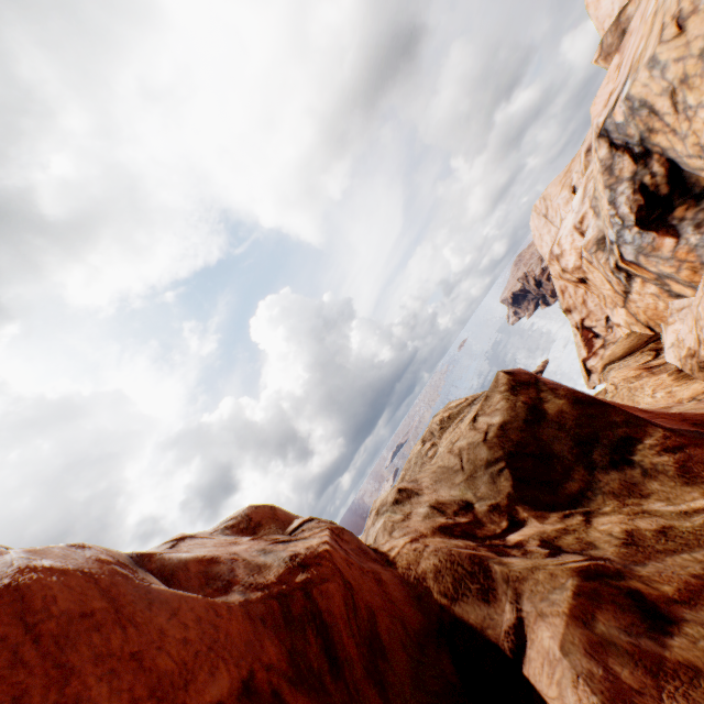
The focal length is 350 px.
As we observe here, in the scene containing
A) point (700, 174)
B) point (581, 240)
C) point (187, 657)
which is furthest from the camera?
point (581, 240)

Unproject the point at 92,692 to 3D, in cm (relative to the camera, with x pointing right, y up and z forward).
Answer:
(-185, -243, 252)

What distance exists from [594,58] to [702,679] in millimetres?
53150

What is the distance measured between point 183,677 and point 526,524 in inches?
259

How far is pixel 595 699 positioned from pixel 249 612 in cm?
352

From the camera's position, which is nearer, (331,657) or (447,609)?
(331,657)

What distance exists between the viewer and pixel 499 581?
505cm

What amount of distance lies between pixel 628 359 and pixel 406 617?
29.9 metres

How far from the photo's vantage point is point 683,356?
19781 mm

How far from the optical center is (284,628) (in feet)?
13.4

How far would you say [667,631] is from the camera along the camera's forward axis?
12.2 ft

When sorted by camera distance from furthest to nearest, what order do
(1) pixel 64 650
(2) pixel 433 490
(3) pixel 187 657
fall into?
1. (2) pixel 433 490
2. (3) pixel 187 657
3. (1) pixel 64 650

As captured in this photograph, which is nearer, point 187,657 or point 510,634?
point 187,657

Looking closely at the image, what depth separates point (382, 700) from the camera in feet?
13.2

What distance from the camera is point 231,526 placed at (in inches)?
344

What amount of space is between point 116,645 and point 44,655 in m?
0.54

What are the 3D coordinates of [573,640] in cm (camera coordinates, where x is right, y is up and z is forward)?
(234, -305, 372)

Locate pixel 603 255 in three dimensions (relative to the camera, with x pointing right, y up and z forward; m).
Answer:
(17.84, 6.83, 24.98)

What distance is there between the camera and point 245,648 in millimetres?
3641

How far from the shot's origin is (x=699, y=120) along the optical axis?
15.3m

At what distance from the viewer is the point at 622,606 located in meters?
4.02

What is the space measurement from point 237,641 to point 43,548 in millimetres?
2294

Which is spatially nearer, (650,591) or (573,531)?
(650,591)
